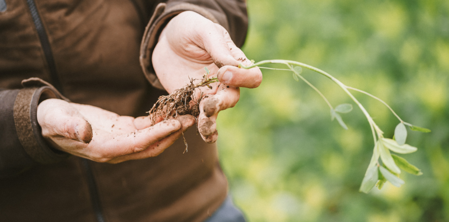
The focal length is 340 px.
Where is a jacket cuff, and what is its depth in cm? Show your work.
Location: (30, 119)
Opposite edges: (30, 78), (40, 163)
Size in pixels = √((40 - 30)² + (163 - 78)²) = 86 px
Physical size ≈ 10.9 cm
Distance = focal length · physical size / size in pixels = 340 · 10.9 / 86 = 43.1 cm
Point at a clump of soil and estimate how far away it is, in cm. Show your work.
Location: (179, 101)
Opposite edges: (150, 118), (217, 80)
Size in pixels = √((217 - 150)² + (118 - 80)²) = 77 px
Physical size ≈ 10.4 cm
Distance = focal length · physical size / size in pixels = 340 · 10.4 / 77 = 45.9 cm
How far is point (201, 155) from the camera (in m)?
0.561
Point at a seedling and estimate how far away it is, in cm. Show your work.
Location: (379, 142)
Opposite edges: (160, 97), (415, 149)
Size in pixels = √((415 - 160)² + (149 - 97)²) = 260 px
Physical size ≈ 31.1 cm
Distance = focal length · physical size / size in pixels = 340 · 31.1 / 260 = 40.7 cm
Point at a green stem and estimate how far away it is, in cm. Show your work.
Location: (332, 78)
Opposite edges: (240, 63), (381, 132)
Size in pixels = √((381 - 240)² + (132 - 63)²) = 157 px
Physical size ≈ 19.7 cm
Distance = focal length · physical size / size in pixels = 340 · 19.7 / 157 = 42.7 cm
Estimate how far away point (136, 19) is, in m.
0.528
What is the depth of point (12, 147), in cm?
44.1
